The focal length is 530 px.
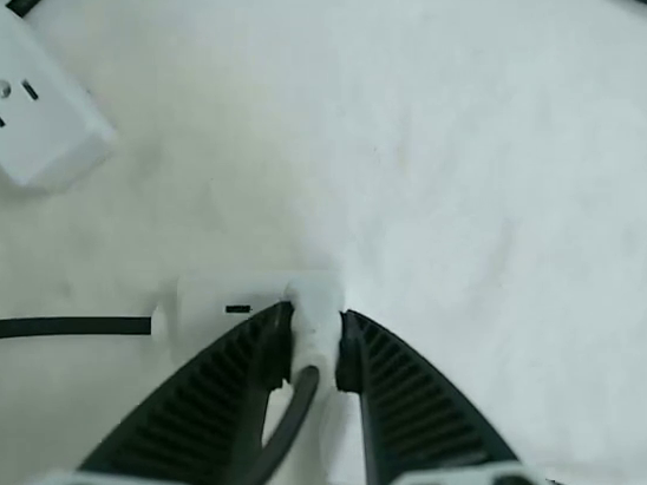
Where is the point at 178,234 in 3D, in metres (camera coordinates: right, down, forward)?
(-0.044, -0.003, 0.164)

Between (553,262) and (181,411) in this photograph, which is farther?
(553,262)

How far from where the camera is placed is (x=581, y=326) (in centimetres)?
16.5

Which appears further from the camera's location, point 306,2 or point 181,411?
point 306,2

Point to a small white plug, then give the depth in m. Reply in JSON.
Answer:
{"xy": [311, 295], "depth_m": 0.138}

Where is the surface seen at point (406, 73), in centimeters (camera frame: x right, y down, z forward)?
(2.6, -5.2, 16.7)

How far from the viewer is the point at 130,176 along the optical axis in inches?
6.46

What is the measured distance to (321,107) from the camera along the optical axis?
166mm

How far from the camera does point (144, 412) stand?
9.2 cm

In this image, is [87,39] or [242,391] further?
[87,39]

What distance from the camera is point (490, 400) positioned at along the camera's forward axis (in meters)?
0.164

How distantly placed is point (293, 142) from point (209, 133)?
26 millimetres

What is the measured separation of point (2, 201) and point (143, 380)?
69 millimetres

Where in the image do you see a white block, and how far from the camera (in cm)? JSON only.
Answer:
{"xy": [223, 307], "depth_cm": 16.3}

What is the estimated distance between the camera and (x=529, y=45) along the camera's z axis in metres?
0.168

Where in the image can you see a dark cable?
[294,406]

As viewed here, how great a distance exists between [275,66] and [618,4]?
108mm

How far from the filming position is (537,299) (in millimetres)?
165

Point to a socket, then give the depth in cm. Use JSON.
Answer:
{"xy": [21, 112], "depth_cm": 14.5}

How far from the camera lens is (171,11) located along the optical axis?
0.545 ft

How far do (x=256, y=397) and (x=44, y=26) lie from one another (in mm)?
135
